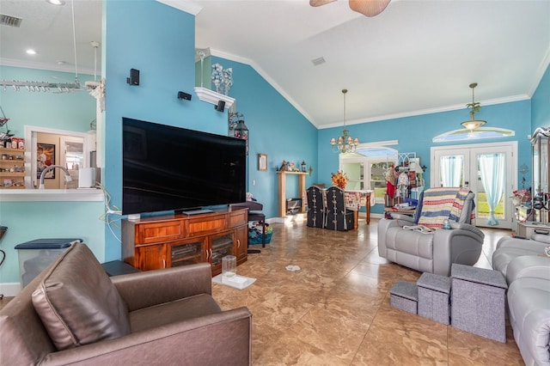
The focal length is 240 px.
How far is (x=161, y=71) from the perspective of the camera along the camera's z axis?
296 cm

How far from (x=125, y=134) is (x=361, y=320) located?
2746 millimetres

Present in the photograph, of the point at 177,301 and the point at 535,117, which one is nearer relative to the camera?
the point at 177,301

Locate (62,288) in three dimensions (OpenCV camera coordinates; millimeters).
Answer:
(-742, 367, 848)

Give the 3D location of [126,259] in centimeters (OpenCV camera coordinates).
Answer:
(-153, 79, 251)

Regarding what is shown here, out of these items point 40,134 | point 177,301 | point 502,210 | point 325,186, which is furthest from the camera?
point 325,186

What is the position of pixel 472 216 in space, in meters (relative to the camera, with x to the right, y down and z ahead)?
(2.69, 0.46, 3.32)

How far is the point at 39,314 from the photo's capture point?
0.81 metres

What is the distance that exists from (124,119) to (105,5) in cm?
127

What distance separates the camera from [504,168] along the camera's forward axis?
5.68 metres

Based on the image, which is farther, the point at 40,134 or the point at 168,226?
the point at 40,134

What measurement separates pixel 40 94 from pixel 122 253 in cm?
377

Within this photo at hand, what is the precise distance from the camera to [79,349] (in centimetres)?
79

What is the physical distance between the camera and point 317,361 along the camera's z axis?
156cm

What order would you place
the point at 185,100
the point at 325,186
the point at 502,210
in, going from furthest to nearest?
the point at 325,186 > the point at 502,210 > the point at 185,100

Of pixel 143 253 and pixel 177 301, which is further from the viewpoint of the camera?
pixel 143 253

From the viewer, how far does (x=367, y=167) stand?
7652 mm

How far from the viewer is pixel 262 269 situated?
316cm

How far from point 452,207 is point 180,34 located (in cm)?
427

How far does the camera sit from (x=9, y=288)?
2387 millimetres

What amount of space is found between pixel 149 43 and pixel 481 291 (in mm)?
4022

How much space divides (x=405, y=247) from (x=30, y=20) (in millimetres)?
5676

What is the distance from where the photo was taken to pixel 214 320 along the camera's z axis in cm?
101
